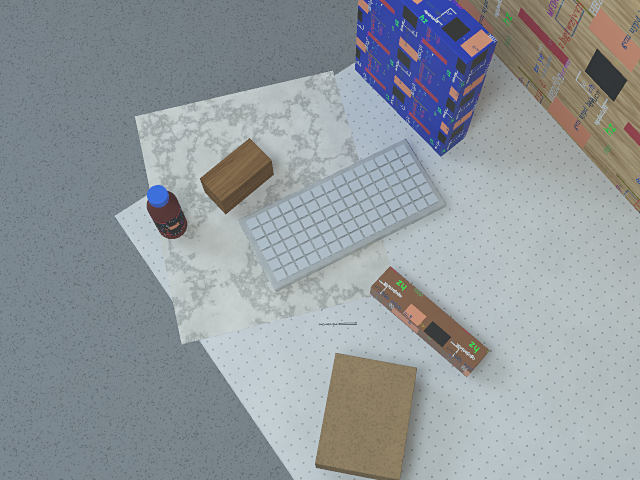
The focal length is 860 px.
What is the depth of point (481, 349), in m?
1.238
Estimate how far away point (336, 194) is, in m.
1.347
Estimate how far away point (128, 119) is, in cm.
220.5
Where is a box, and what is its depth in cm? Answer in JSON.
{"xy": [425, 63], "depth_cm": 121.1}
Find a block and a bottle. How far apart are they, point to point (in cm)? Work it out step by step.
Block: at (237, 176), depth ~ 131.7 cm
Bottle: at (166, 212), depth ~ 125.3 cm
Gap across the image ~ 11.3 cm
Depth gap = 131.7 - 125.3 = 6.4 cm
Straight-line distance = sqrt(gap across the image**2 + depth gap**2) = sqrt(11.3**2 + 6.4**2) = 13.0 cm
